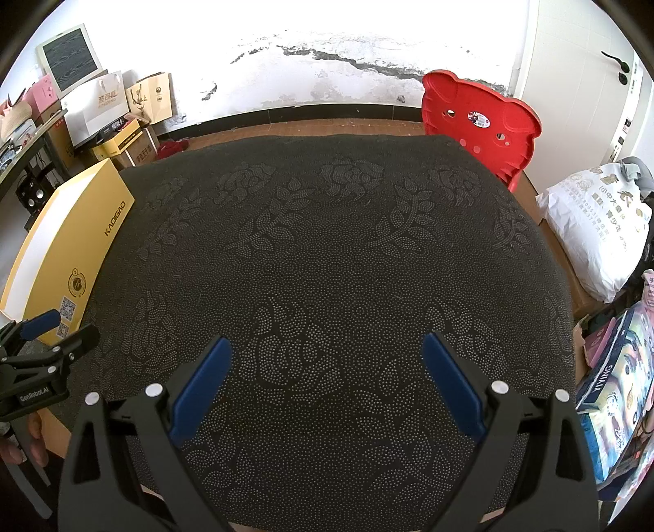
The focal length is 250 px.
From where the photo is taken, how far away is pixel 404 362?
0.668 feet

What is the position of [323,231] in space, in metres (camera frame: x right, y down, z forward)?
(-0.006, -0.042, 0.290)

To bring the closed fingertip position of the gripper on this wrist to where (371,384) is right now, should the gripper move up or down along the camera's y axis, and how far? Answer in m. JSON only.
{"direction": "down", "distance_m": 0.063}

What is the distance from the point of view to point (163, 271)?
0.269 meters

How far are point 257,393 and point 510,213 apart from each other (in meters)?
0.405

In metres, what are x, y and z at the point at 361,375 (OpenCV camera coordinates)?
(0.029, 0.092, 0.201)

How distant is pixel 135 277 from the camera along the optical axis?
0.266 metres

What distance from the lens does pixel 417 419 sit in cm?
17.5

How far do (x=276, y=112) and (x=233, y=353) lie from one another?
1603mm

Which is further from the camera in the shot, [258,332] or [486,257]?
[486,257]

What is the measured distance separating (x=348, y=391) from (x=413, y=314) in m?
0.095

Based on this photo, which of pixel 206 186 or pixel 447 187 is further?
pixel 206 186

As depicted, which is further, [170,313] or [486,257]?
[486,257]

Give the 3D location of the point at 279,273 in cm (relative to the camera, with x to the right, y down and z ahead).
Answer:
(-5.1, 0.6, 26.0)

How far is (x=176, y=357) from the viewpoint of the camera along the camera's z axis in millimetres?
210

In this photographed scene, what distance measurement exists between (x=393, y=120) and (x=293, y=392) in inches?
65.78

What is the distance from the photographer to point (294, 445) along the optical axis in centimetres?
16.8

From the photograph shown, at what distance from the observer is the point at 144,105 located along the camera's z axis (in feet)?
3.361

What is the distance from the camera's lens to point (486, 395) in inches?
2.61

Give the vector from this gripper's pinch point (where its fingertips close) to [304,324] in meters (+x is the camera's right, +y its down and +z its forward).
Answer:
(-0.023, 0.016, 0.100)

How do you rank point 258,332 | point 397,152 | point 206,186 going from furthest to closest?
point 397,152 > point 206,186 > point 258,332

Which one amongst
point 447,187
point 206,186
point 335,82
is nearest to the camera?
point 447,187

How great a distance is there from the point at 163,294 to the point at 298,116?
1531mm

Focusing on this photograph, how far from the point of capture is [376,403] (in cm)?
18.6

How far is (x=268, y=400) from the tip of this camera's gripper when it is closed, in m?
0.112

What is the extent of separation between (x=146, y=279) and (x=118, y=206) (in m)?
0.187

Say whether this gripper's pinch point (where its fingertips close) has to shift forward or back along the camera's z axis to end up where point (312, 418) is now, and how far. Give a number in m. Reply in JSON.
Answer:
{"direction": "forward", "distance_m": 0.052}
